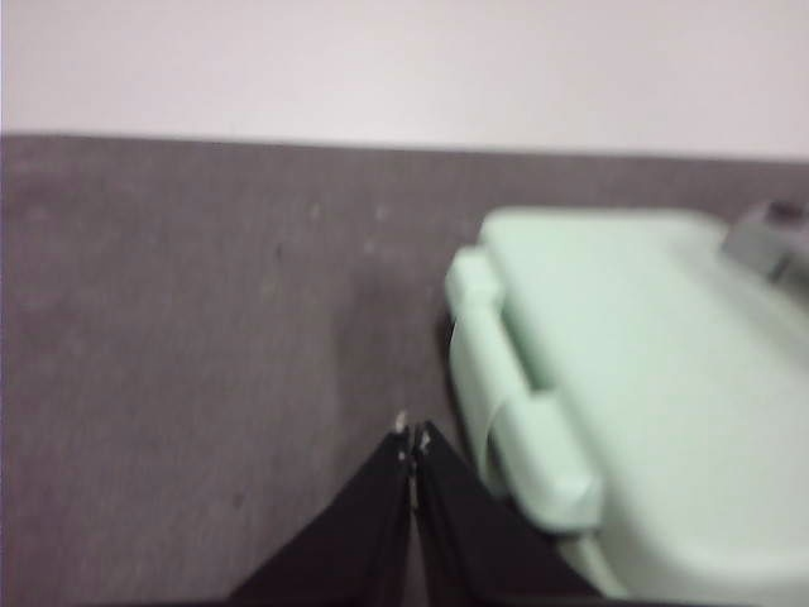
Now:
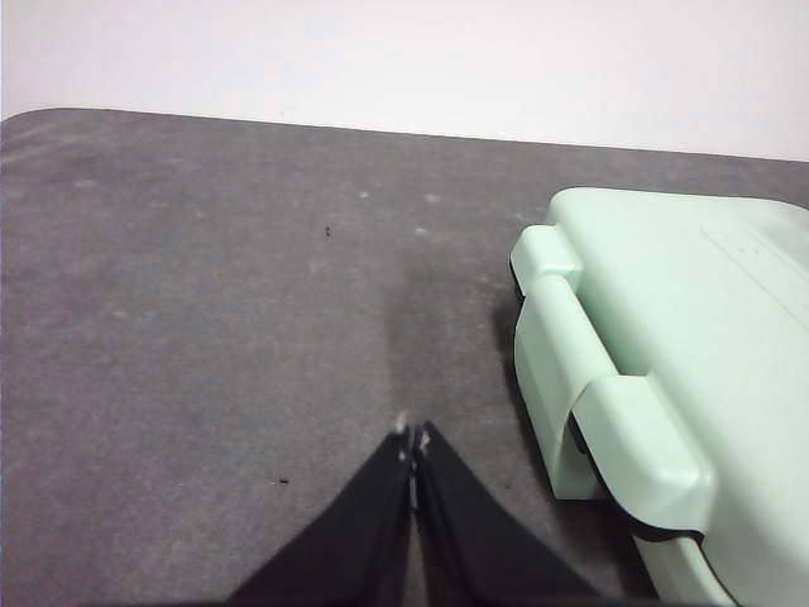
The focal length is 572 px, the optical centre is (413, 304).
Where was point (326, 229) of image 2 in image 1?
[278, 249]
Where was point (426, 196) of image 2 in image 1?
[375, 211]
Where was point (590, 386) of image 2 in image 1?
[505, 403]
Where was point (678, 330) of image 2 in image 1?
[581, 349]
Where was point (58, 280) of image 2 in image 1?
[16, 315]
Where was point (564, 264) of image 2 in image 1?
[489, 290]
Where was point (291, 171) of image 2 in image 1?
[243, 191]
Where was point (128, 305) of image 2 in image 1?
[85, 338]
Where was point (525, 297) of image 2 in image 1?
[456, 320]
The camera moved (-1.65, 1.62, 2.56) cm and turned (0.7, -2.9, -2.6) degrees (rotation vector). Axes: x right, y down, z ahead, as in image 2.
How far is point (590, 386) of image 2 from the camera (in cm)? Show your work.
Same point in image 1: (505, 403)
Lens distortion: small
Without the rotation = (505, 403) rotated by (-0.7, 2.9, 2.6) degrees = (530, 416)
Disparity in x = 530 - 590 = -60 px
Pixels from centre = 530 - 413 = 117 px
Depth = (focal length * move right - pixels from centre * move ahead) / disparity = (572 * (-1.65) - 117 * 2.56) / (-60) = (-943.8 - 299.52) / (-60) = -1243.32 / (-60) = 20.7 cm
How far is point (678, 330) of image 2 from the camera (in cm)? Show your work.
Same point in image 1: (581, 349)
Lens distortion: small
Without the rotation = (581, 349) rotated by (-0.7, 2.9, 2.6) degrees = (611, 365)
Disparity in x = 611 - 678 = -67 px
Pixels from centre = 611 - 413 = 198 px
Depth = (focal length * move right - pixels from centre * move ahead) / disparity = (572 * (-1.65) - 198 * 2.56) / (-67) = (-943.8 - 506.88) / (-67) = -1450.68 / (-67) = 21.7 cm
